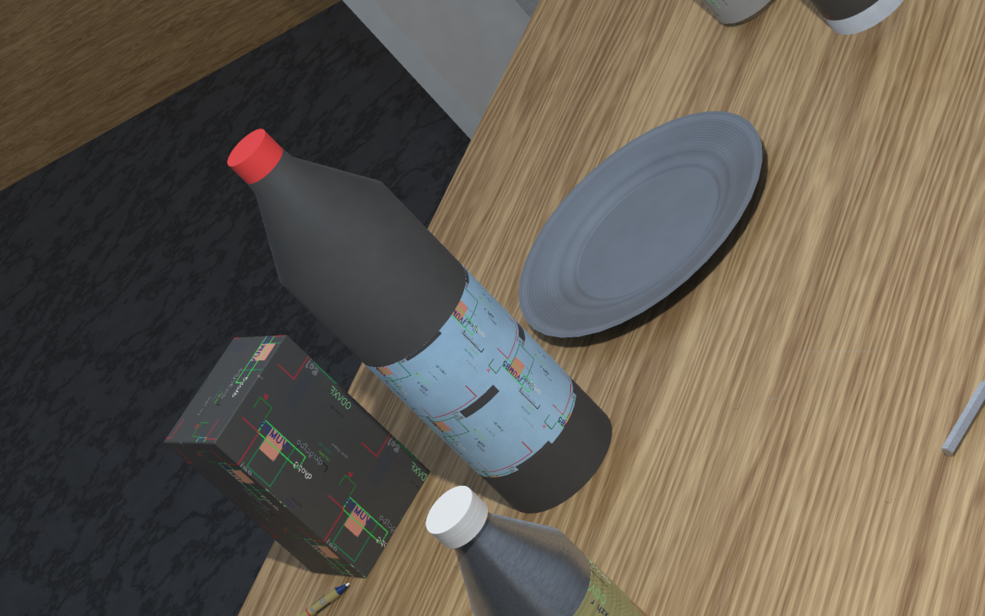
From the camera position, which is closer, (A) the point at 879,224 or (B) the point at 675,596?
(B) the point at 675,596

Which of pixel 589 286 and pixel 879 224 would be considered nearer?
pixel 879 224

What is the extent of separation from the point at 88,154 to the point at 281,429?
13.475 feet

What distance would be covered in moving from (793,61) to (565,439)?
37.9 cm

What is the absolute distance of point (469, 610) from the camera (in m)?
1.324

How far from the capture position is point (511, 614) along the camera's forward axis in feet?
3.432

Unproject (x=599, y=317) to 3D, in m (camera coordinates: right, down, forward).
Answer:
(0.075, 0.007, 1.433)

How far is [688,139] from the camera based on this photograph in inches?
59.88

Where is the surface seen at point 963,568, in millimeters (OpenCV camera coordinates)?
(244, 135, 1065)

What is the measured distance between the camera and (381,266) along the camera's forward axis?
123.5 cm

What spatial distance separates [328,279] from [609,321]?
10.24 inches

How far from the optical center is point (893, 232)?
4.266 ft

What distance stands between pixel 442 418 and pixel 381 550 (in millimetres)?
176

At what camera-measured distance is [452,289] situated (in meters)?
1.267

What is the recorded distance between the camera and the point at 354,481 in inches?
56.09

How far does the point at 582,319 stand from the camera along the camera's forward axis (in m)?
1.447

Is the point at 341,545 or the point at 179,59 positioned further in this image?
the point at 179,59
